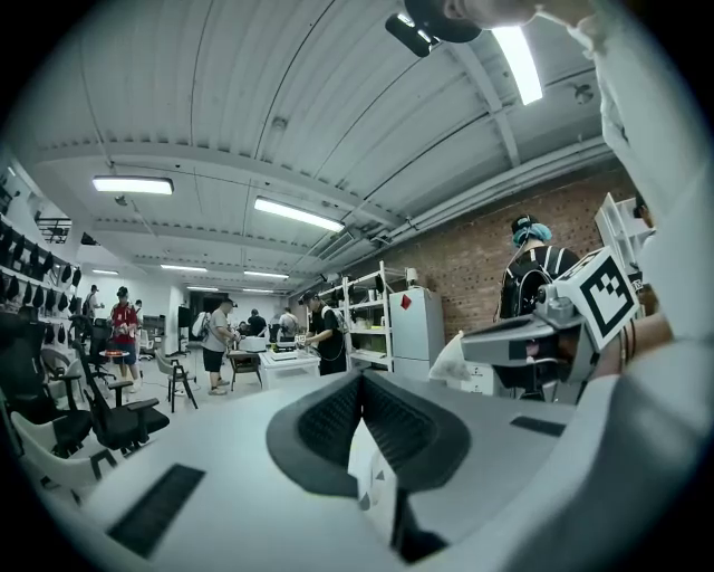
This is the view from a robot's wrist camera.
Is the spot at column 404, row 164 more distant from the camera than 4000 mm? No
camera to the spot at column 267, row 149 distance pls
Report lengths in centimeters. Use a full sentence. The range from the camera to the spot at column 267, row 149 is 133 cm.
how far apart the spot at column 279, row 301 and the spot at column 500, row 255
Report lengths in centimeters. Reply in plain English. Straight-line distance, the spot at column 279, row 301 to the spot at column 500, row 255: 655 cm.
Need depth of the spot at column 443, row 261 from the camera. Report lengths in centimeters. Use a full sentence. The spot at column 443, row 261 has a depth from the camera of 229 cm.
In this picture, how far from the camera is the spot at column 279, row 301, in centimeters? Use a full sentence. Relative to the camera, the spot at column 279, row 301 sits at a depth of 610 cm.
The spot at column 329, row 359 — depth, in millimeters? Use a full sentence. In camera coordinates, the spot at column 329, row 359 has a depth of 2043 mm.
